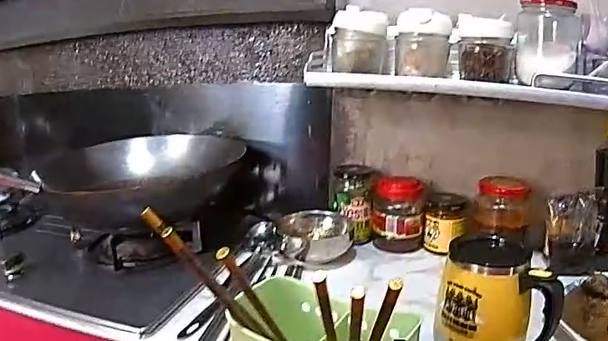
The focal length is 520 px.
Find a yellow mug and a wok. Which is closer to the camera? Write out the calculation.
Yellow mug: at (481, 328), depth ~ 50.6 cm
Wok: at (160, 158), depth ~ 86.8 cm
Depths: 50.6 < 86.8
Answer: yellow mug
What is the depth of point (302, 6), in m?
0.770
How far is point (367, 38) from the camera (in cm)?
71.5
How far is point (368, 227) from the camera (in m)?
0.858
